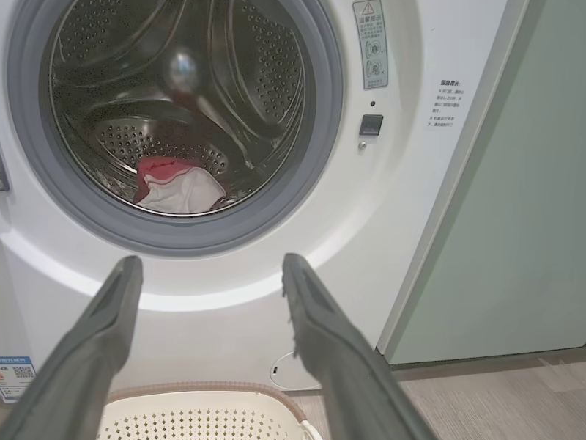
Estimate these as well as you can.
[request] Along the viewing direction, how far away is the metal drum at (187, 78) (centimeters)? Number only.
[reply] 63.9
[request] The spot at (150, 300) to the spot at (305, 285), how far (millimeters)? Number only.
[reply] 421
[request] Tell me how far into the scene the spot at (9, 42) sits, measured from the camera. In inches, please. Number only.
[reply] 10.7
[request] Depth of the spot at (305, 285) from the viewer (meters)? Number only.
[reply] 0.092
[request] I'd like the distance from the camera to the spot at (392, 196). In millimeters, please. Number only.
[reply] 439
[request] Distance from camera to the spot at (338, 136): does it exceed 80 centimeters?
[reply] No.
